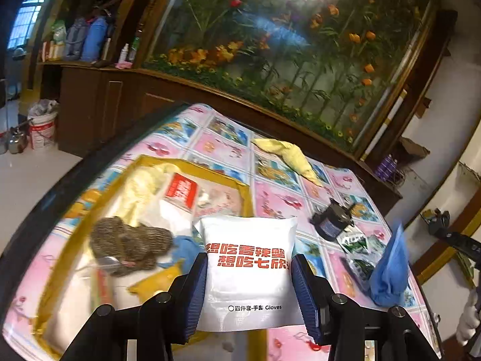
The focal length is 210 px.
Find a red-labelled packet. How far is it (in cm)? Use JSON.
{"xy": [181, 191], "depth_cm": 26.0}
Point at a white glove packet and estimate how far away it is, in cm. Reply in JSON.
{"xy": [249, 276], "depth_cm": 11.3}
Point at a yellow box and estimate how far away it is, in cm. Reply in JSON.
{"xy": [246, 191], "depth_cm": 32.9}
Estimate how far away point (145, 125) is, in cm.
42.5
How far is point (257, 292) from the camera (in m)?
0.109
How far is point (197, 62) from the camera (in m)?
1.088
